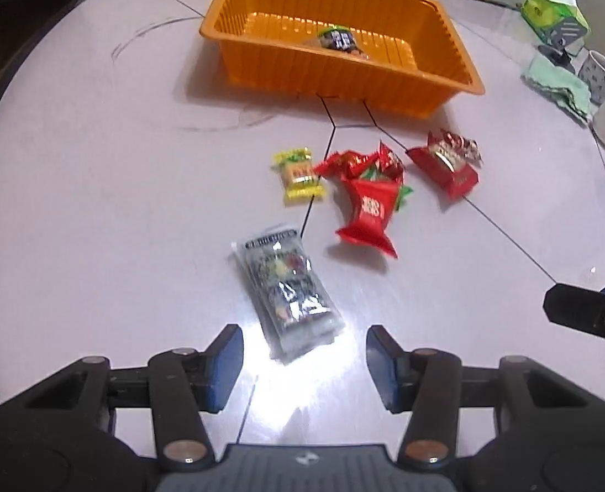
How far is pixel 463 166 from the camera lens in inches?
13.56

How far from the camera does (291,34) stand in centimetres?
45.6

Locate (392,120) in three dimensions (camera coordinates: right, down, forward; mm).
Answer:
(93, -129, 405)

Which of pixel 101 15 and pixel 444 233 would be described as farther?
pixel 101 15

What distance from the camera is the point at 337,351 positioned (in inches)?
10.65

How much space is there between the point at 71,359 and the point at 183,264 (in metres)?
0.103

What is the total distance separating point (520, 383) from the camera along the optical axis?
7.9 cm

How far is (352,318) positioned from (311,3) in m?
0.403

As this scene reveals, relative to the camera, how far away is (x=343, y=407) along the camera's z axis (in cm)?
25.1

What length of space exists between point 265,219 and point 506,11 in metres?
0.777

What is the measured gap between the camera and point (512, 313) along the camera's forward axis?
0.311 meters

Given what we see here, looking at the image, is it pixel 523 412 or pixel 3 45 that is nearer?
pixel 523 412

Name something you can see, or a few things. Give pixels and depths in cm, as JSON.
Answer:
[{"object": "table", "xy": [97, 193], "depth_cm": 29.7}]

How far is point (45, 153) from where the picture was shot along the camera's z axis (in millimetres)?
306

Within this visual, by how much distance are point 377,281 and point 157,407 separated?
0.804 ft

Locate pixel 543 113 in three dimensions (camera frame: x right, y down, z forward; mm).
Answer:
(342, -186, 491)

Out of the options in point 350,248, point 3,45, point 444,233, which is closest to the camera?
point 350,248

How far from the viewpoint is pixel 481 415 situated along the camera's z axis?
261 mm
